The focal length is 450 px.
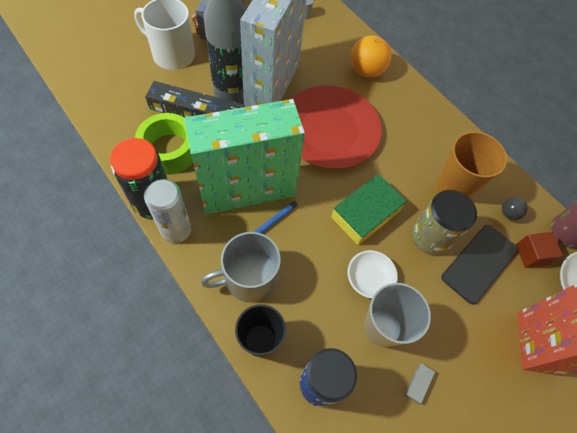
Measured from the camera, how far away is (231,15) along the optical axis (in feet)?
2.418

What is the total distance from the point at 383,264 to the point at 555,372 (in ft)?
1.012

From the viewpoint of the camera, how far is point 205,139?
2.127 feet

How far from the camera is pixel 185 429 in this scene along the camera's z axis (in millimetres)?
1348

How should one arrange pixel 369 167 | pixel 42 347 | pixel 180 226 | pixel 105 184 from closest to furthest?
pixel 180 226, pixel 369 167, pixel 42 347, pixel 105 184

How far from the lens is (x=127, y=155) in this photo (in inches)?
26.88

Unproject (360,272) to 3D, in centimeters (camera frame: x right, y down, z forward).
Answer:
(12.2, 9.5, 77.5)

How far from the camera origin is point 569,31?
2.203 m

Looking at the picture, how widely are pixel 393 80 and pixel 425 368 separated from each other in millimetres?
593

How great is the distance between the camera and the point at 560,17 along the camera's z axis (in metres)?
2.242

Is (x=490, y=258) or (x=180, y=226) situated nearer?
(x=180, y=226)

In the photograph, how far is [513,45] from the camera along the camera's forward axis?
2.136 meters

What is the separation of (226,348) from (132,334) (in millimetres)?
867

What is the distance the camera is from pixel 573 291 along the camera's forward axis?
625 millimetres

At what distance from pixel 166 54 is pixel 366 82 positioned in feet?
1.372

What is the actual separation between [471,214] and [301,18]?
1.543ft

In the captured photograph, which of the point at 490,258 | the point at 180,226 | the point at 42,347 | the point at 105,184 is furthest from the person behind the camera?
the point at 105,184

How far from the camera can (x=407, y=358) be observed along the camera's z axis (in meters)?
0.721

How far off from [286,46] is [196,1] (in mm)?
362

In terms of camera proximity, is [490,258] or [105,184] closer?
[490,258]

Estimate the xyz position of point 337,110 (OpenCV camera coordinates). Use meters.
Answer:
(0.099, -0.217, 0.926)

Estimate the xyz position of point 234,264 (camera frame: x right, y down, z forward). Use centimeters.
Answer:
(-9.1, 8.1, 76.8)

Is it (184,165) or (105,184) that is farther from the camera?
(105,184)
